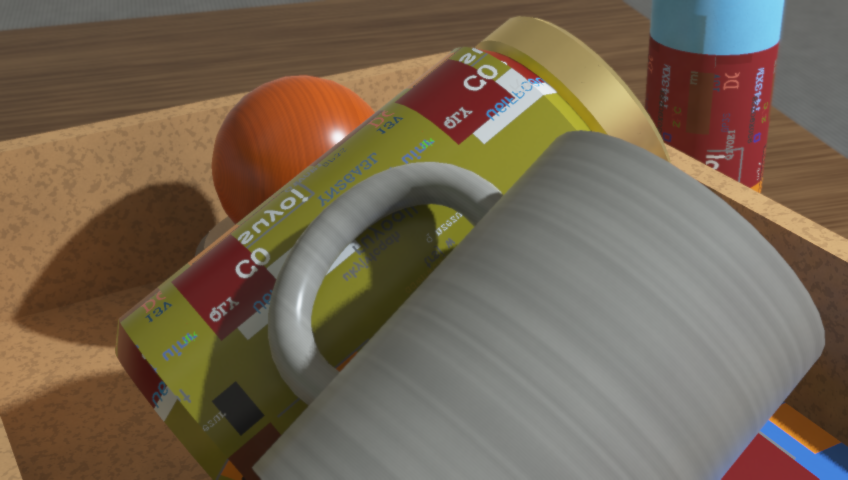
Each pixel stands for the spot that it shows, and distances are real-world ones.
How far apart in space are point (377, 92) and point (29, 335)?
7.01 inches

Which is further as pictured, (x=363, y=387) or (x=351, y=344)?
(x=351, y=344)

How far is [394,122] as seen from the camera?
29.2cm

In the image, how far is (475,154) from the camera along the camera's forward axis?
280 mm

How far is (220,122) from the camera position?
1.562 ft

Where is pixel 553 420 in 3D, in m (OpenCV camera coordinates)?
(0.023, 0.032, 0.200)

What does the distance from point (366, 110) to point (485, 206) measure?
6.58 inches

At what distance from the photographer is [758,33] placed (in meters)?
0.451

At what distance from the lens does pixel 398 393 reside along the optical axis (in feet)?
0.683

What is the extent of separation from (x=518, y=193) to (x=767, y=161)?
0.394 metres

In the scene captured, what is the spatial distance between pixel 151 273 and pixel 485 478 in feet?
1.048

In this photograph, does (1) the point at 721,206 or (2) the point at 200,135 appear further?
(2) the point at 200,135

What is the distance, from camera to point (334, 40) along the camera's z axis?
2.586 feet

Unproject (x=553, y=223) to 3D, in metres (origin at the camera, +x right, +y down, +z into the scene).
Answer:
(0.025, -0.003, 0.217)

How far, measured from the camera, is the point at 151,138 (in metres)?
0.464

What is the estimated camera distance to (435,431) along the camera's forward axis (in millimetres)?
201

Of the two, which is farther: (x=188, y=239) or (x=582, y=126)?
(x=188, y=239)
